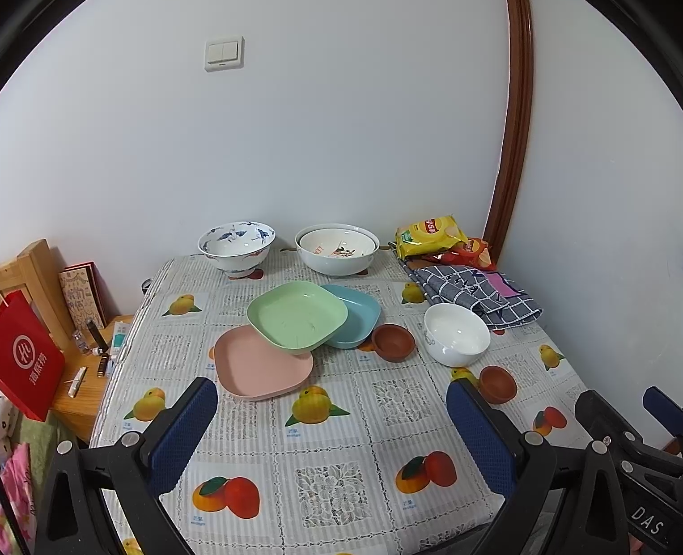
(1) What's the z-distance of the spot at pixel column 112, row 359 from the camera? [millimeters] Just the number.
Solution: 500
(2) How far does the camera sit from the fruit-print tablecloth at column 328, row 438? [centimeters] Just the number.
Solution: 30.1
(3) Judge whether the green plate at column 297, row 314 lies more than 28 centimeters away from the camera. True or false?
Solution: True.
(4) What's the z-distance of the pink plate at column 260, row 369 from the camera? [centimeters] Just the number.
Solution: 38.0
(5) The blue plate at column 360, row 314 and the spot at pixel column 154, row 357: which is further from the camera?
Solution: blue plate at column 360, row 314
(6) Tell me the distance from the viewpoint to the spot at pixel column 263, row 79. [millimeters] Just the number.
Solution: 490
